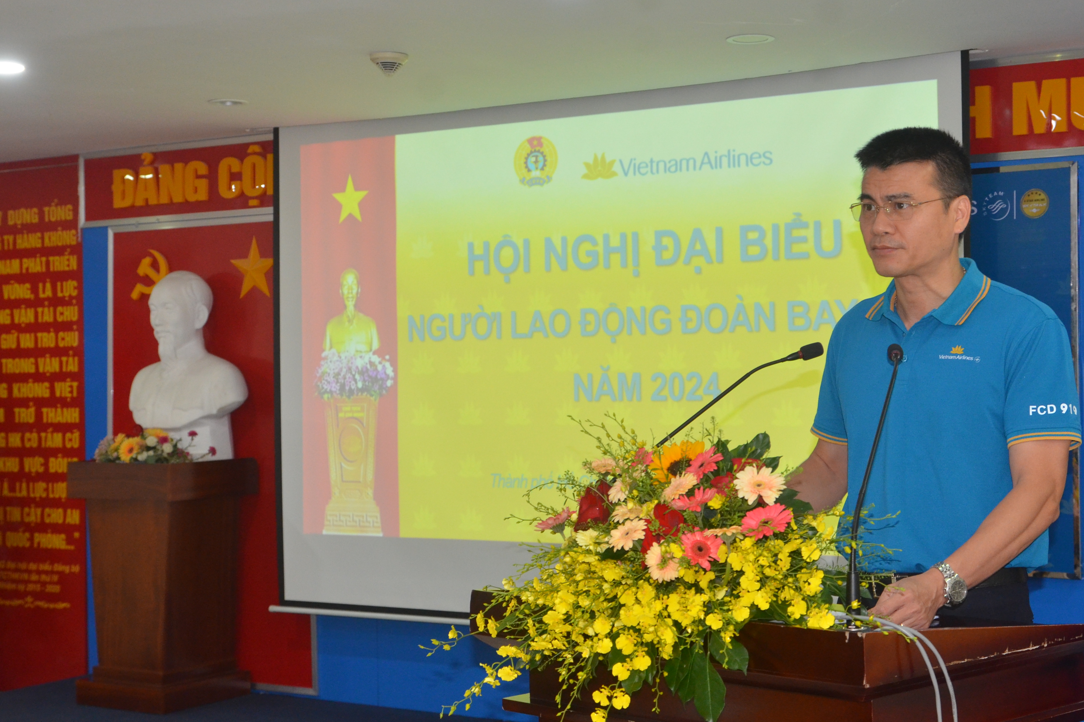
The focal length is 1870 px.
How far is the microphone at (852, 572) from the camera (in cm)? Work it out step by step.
Opposite edges: (894, 344), (847, 609)
True span across the view ≈ 36.7 cm
Span in the image = √((894 − 847)² + (609 − 344)²) = 269 px
Distance from the camera = focal length × true span / span in the image = 1870 × 36.7 / 269 = 255.1 cm
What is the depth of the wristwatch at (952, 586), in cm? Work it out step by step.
Opposite edges: (944, 561), (956, 605)
True span across the view ≈ 6.6 cm
Span in the image = √((956 − 944)² + (605 − 561)²) = 46 px
Distance from the camera = focal length × true span / span in the image = 1870 × 6.6 / 46 = 268.3 cm
